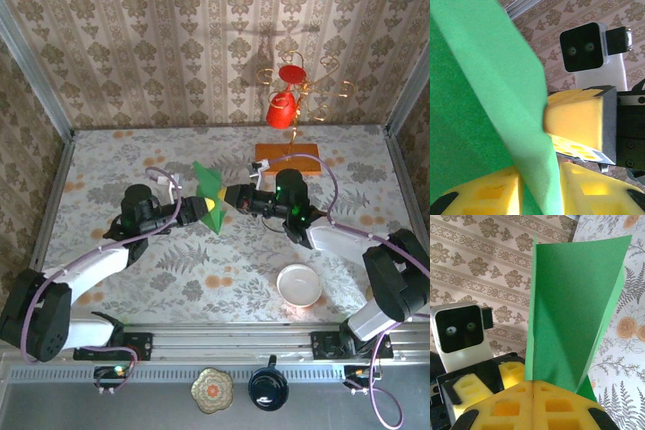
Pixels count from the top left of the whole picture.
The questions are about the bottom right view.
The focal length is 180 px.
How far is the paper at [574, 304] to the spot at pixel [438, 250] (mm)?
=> The distance is about 644 millimeters.
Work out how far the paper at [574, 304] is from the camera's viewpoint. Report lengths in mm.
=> That's 92 millimeters.
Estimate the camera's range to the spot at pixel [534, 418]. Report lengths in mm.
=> About 58 millimeters.
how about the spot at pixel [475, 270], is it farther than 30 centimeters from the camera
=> Yep.
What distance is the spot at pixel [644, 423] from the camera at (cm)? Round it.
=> It's 24 centimeters away.
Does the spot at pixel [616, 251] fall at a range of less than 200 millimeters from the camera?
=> Yep.
